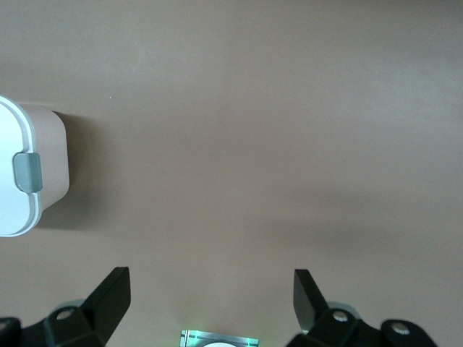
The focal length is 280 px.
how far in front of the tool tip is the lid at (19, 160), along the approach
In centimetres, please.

~27.5 centimetres

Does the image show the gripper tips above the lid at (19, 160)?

no

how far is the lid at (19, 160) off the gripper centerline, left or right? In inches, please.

12.5 inches left

